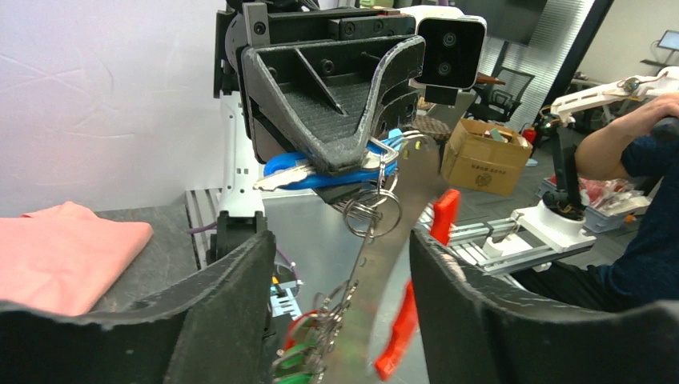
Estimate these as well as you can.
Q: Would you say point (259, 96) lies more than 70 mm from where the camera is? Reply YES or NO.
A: YES
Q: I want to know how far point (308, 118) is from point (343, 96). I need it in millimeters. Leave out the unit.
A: 30
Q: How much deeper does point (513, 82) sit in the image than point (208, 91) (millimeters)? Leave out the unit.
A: 3033
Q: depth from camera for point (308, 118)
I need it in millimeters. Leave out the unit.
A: 134
